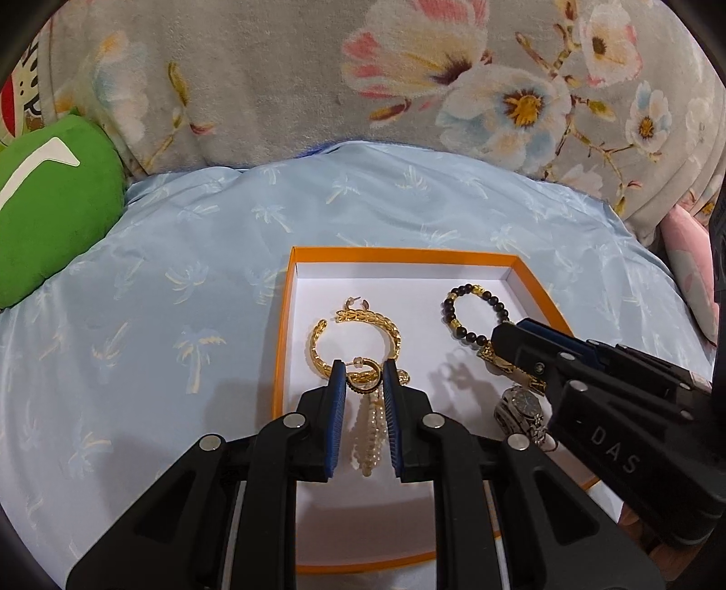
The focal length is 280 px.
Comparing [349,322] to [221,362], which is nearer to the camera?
[221,362]

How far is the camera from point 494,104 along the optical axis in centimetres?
29.2

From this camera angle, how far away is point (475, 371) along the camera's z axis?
179 mm

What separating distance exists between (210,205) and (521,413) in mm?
338

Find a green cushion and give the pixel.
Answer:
[50,223]

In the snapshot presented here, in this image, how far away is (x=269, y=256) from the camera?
0.237 meters

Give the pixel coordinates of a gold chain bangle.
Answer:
(359,336)

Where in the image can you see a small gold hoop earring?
(363, 379)

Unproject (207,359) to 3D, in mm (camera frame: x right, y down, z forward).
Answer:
(-104, 43, 164)

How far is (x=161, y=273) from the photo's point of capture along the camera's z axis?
21.1cm

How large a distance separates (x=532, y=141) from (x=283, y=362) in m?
0.459

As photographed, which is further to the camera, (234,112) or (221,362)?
(234,112)

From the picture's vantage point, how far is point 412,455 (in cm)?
6.6

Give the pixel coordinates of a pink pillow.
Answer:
(690, 272)

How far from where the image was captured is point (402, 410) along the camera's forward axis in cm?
8.4

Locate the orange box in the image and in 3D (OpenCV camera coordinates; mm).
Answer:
(404, 255), at (34, -32, 224)

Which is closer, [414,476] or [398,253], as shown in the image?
[414,476]

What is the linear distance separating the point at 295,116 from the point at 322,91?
0.051 m

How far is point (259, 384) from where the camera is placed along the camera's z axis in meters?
0.157

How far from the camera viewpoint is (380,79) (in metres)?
0.275

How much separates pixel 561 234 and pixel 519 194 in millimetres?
84

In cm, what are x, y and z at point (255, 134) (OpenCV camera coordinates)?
(-14.8, -22.0, 31.8)

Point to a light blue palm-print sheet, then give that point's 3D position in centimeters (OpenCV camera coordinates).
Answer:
(182, 272), at (-16.4, -2.0, 21.5)
